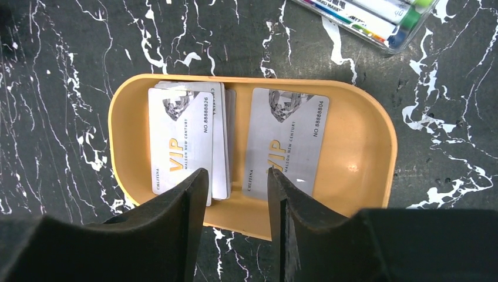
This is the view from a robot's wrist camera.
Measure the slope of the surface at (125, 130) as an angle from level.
83 degrees
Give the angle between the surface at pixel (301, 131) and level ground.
1 degree
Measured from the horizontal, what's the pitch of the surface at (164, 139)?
2 degrees
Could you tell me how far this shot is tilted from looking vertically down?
22 degrees
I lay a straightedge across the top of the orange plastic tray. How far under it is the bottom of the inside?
38 millimeters
